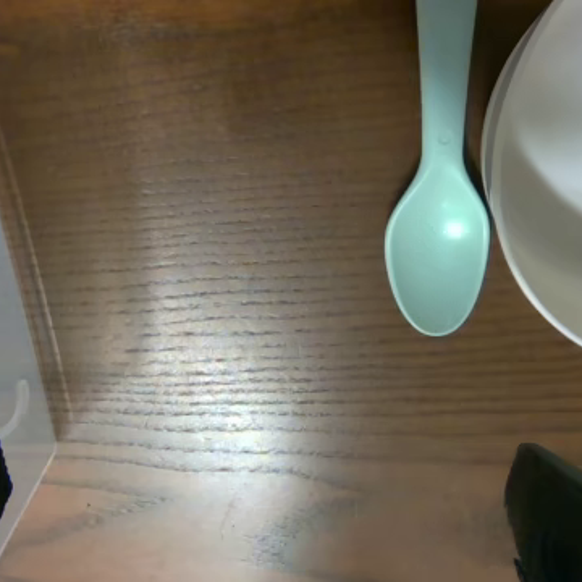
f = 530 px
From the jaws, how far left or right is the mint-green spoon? right by 6.1 centimetres
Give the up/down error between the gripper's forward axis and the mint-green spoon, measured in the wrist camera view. up by 1.9 centimetres
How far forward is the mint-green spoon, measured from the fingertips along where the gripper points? 9.0 centimetres
